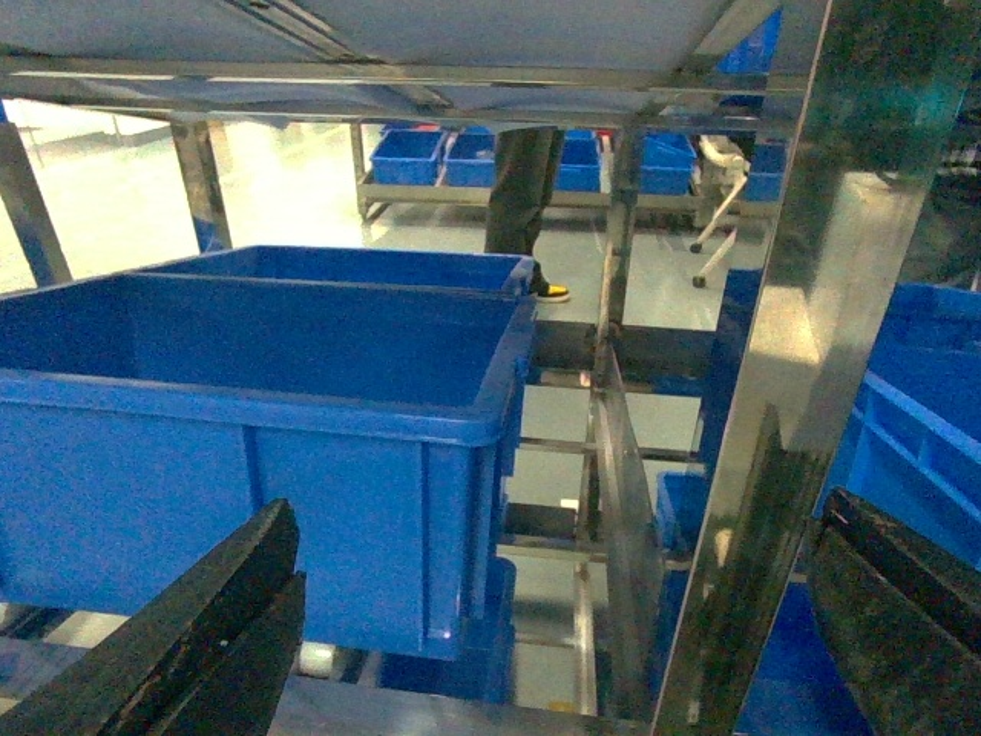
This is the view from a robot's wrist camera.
Q1. What's the camera depth reading for the blue crate at pixel (172, 405)?
A1. 325 millimeters.

Q2. Say whether the blue crate at pixel (172, 405) is left of the gripper. Reply YES or NO.
A2. YES.

